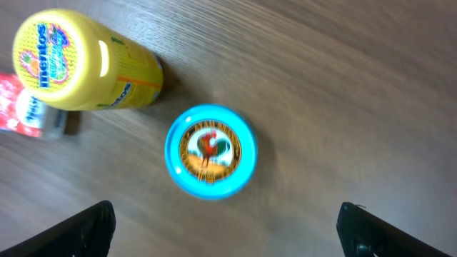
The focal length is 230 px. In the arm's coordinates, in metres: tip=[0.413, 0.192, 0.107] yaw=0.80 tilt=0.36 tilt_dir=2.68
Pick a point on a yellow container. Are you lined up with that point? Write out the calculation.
Yellow container: pixel (86, 70)
Spot straight below the gripper: (239, 164)
Offset right in the picture ≈ -0.078 m
Offset up in the picture ≈ 0.062 m
Picture right, in the arm's axes = (cos(yaw), sin(yaw)) = (cos(0.80), sin(0.80)) = (0.697, 0.717)
Picture up, in the arm's axes = (-sin(yaw), cos(yaw)) = (-0.717, 0.697)
Move = offset right × picture right + offset up × picture up = -0.078 × (0.697, 0.717) + 0.062 × (-0.717, 0.697) = (-0.099, -0.013) m
Target = tip + move = (0.413, 0.192) + (-0.099, -0.013) = (0.314, 0.179) m
Distance to move = √((-0.099)² + (-0.013)²) = 0.100 m
Lined up (within 0.02 m)? 0.100 ≥ 0.02, so no
